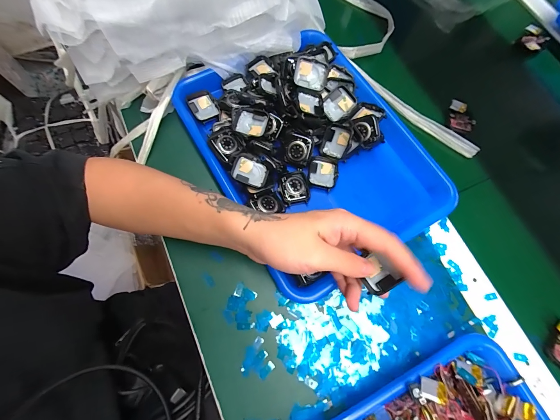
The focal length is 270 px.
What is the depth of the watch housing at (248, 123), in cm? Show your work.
Edges: (232, 122), (268, 122)
Real span: about 4.6 cm
Apparent span = 268 - 232 = 36 px
Depth = focal length * real span / apparent span = 270 * 4.6 / 36 = 34.5 cm
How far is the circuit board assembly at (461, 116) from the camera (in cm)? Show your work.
Edges: (462, 101), (462, 132)
Real span: about 4.6 cm
Apparent span = 132 - 101 = 31 px
Depth = focal length * real span / apparent span = 270 * 4.6 / 31 = 40.1 cm
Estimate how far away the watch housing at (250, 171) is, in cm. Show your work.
Edges: (233, 163), (267, 178)
Real span: about 4.6 cm
Apparent span = sqrt((267 - 233)^2 + (178 - 163)^2) = 37 px
Depth = focal length * real span / apparent span = 270 * 4.6 / 37 = 33.6 cm
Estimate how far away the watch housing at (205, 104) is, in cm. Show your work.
Edges: (196, 93), (209, 119)
Real span: about 4.2 cm
Apparent span = sqrt((209 - 196)^2 + (119 - 93)^2) = 29 px
Depth = focal length * real span / apparent span = 270 * 4.2 / 29 = 39.1 cm
